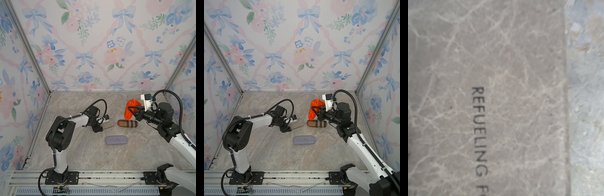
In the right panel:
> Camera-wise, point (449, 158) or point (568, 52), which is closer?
Point (449, 158).
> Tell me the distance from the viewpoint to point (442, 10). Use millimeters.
Around 79 mm.
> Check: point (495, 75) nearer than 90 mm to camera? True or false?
True.
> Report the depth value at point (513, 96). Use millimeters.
Around 74 mm.
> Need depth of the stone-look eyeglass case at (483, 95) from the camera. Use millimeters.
Around 73 mm.
